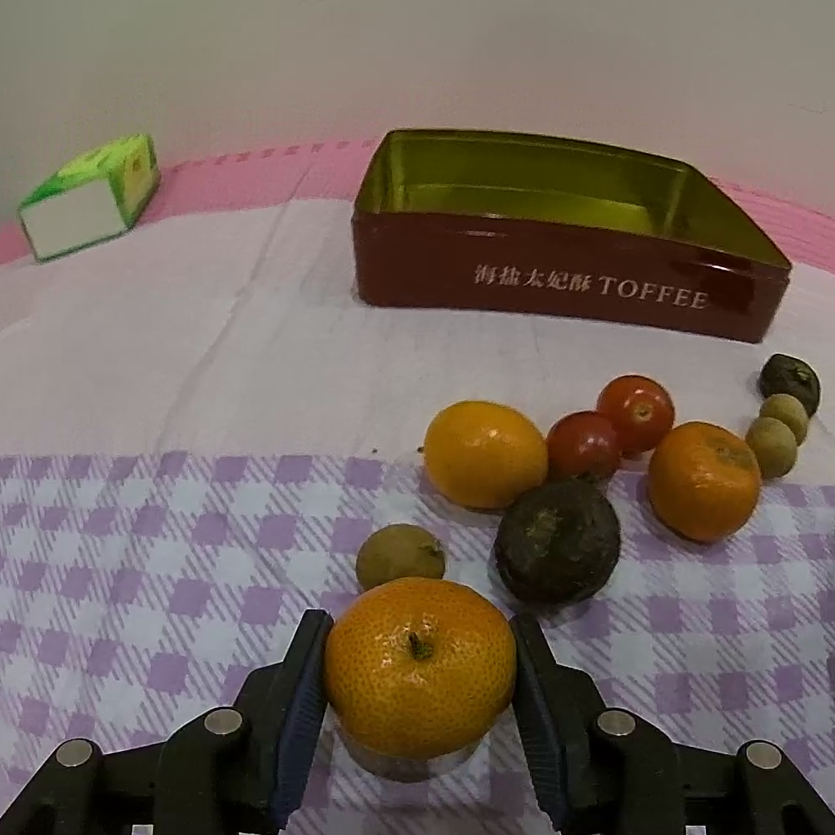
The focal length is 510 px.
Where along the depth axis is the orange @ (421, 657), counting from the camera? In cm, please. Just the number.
9.1

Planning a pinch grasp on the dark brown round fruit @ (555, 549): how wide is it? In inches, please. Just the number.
1.4

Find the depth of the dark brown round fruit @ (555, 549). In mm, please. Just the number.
136

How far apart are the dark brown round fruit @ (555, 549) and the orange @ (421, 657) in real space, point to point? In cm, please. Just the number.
6.0

